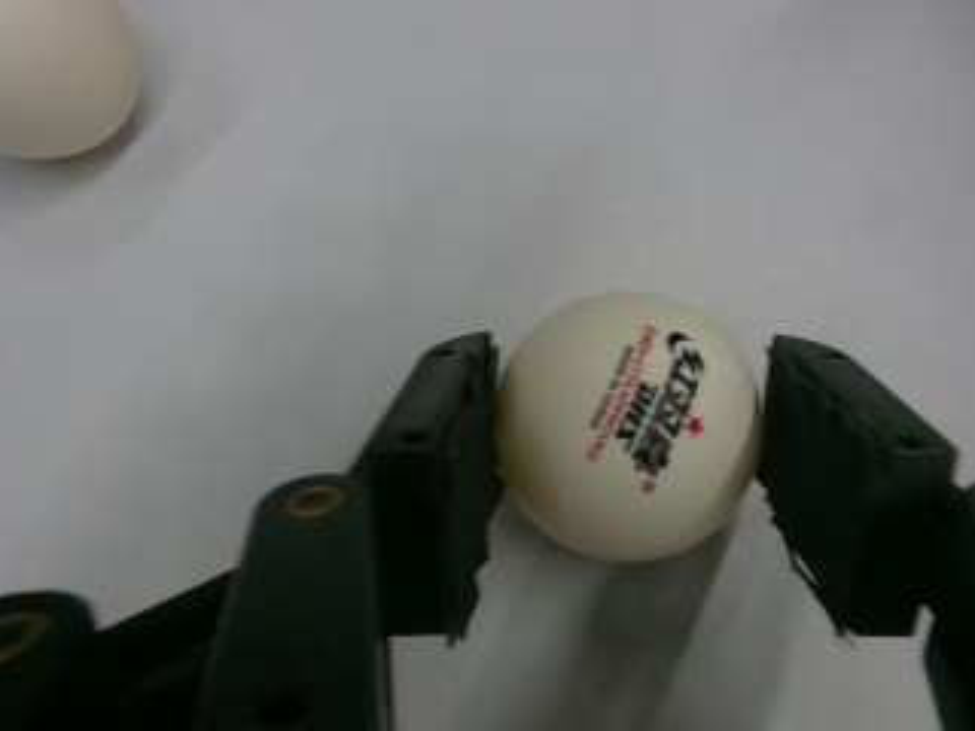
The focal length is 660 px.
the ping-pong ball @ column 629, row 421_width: 3.4 centimeters
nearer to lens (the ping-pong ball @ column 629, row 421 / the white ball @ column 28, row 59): the ping-pong ball
